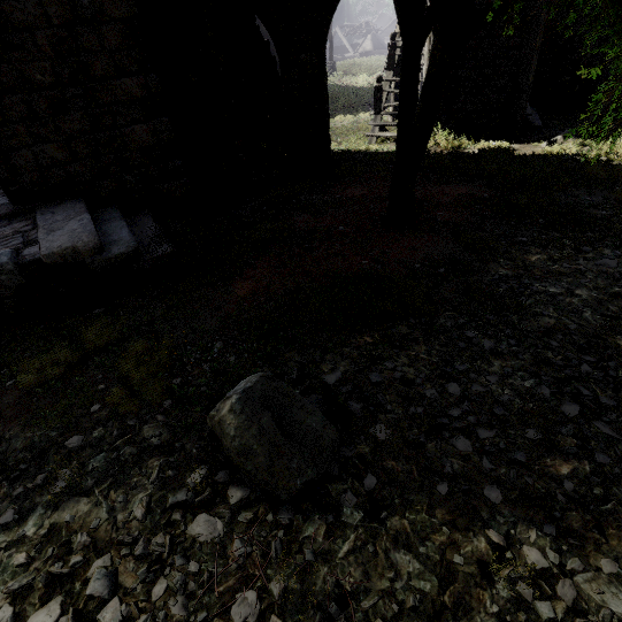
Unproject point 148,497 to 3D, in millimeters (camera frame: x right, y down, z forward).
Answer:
(-1415, 1623, 3294)

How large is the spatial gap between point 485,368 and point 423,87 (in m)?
4.23

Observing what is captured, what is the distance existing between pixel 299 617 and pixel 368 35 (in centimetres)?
5832

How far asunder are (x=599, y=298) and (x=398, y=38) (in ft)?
50.6

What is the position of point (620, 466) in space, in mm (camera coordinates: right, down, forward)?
(2636, 1314, 3142)

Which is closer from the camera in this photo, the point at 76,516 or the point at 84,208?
the point at 76,516

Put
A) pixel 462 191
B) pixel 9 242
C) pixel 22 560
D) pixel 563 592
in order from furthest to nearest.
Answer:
1. pixel 462 191
2. pixel 9 242
3. pixel 22 560
4. pixel 563 592

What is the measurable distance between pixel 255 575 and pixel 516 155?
11656mm

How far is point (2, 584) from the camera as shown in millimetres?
2907

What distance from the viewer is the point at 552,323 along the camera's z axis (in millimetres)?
4688

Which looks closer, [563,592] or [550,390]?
[563,592]

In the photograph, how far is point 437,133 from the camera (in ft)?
40.8

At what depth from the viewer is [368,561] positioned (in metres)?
2.75

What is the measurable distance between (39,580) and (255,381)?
2.16 meters

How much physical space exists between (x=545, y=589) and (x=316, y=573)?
154 cm

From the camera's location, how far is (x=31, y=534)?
3202 millimetres

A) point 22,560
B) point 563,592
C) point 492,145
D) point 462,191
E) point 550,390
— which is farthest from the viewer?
point 492,145

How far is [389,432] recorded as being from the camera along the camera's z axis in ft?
11.4

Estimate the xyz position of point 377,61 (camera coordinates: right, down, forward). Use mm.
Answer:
(5844, -21779, 31284)

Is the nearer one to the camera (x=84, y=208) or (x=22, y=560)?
(x=22, y=560)

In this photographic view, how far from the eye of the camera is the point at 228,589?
107 inches

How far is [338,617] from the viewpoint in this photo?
97.6 inches

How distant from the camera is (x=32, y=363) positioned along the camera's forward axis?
4929mm
